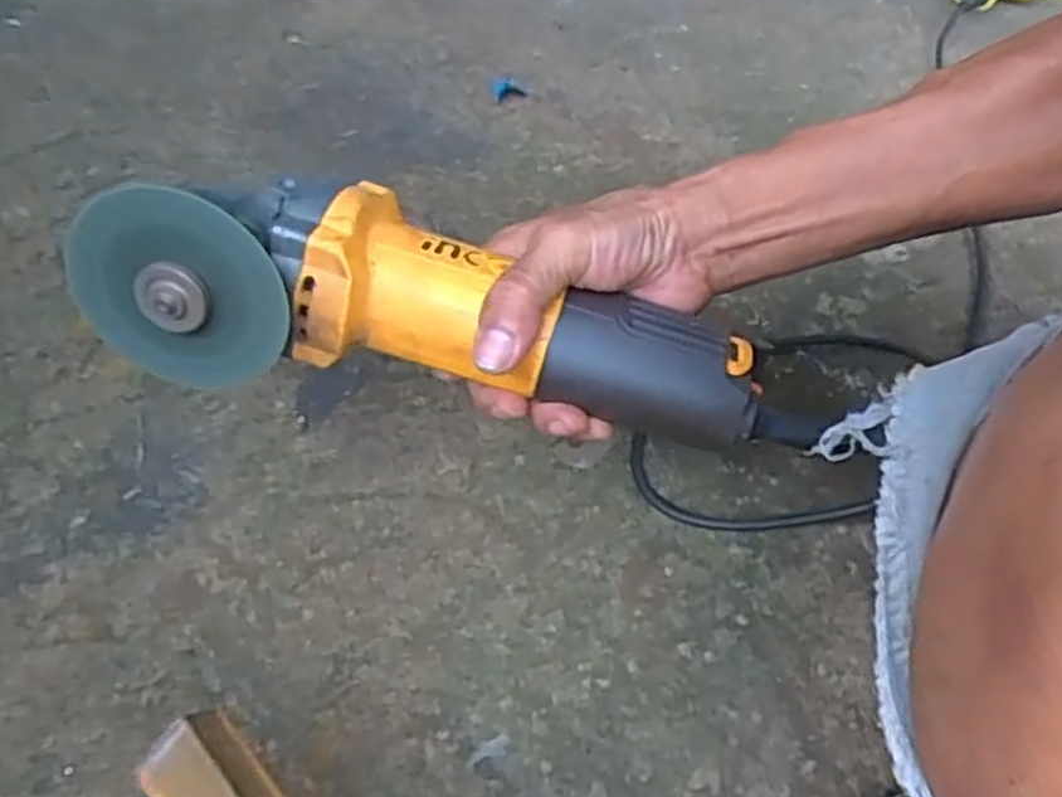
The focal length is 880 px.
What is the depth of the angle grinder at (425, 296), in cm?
37.8
